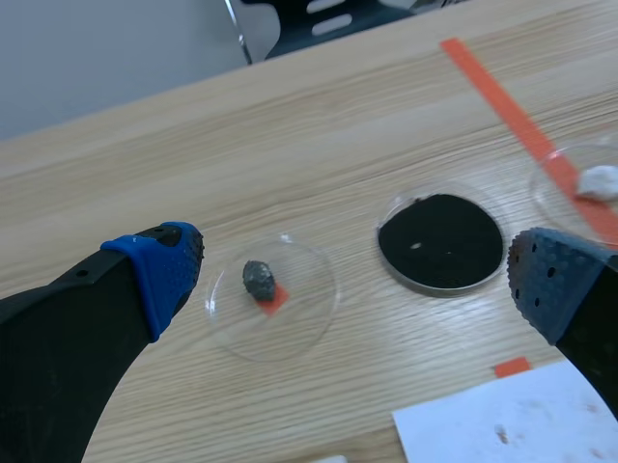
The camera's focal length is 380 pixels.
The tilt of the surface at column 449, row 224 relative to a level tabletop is 2 deg.
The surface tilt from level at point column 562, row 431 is 1 deg.
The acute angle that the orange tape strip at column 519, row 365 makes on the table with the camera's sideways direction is 13 deg.
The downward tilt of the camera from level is 53 deg.
